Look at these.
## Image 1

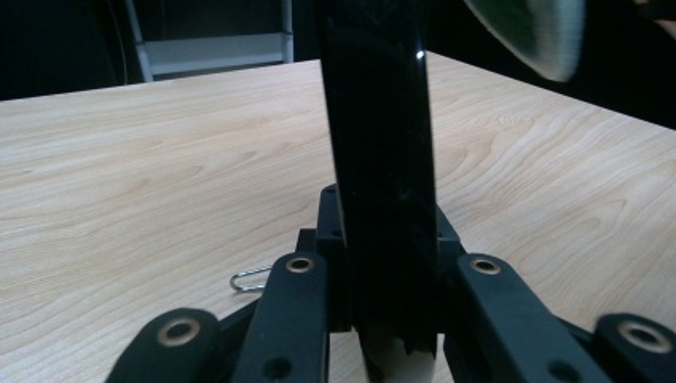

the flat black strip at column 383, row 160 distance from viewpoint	6.0 cm
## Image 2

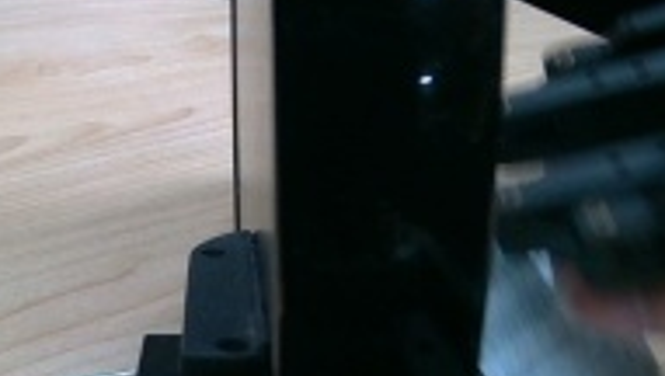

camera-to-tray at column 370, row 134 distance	5.7 cm
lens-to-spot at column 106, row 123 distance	32.2 cm
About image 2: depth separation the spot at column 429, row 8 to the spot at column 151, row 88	30.4 cm
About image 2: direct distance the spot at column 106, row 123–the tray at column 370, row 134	28.5 cm
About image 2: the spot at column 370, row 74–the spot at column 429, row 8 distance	0.6 cm
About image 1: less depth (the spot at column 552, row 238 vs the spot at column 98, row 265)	the spot at column 98, row 265
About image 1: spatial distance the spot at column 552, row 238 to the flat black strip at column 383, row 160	24.1 cm
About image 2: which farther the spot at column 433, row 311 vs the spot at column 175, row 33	the spot at column 175, row 33
